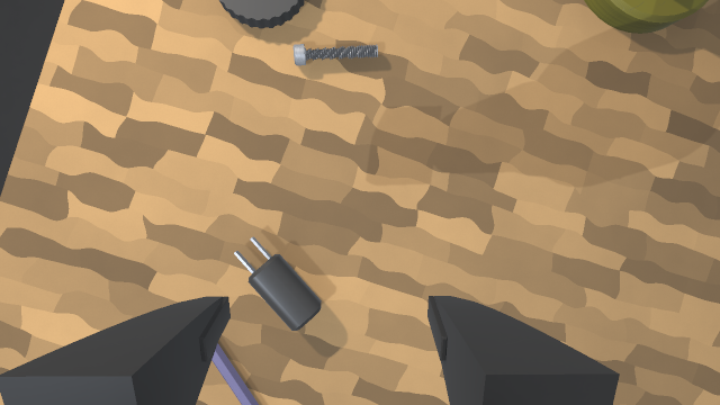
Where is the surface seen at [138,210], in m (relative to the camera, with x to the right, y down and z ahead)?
(-0.137, 0.005, 0.253)

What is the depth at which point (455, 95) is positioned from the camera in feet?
0.87

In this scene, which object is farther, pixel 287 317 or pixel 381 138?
pixel 381 138

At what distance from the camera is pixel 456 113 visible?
26.6 cm

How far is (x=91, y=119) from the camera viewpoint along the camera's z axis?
0.822 ft

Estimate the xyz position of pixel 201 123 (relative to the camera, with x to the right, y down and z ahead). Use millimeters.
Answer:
(-98, -49, 255)

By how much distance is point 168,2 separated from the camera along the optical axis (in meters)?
0.25

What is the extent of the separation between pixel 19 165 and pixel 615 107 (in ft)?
1.25

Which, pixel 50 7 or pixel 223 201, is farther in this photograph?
pixel 50 7

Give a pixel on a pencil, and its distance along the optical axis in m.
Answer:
(232, 378), 0.250 m

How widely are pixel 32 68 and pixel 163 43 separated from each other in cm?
102.5

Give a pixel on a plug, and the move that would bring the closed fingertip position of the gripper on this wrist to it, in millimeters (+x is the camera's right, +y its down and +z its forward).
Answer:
(282, 289), offset (-34, 14, 94)

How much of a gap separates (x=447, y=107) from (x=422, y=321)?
0.459 feet

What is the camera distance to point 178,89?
254 mm

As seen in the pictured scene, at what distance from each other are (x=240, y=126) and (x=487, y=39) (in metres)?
0.17

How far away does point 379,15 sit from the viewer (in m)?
0.26

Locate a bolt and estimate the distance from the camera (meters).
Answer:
[332, 53], 0.251 meters

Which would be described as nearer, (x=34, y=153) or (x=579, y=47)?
(x=34, y=153)

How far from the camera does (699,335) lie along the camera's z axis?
0.918ft

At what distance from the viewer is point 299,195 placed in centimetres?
26.0
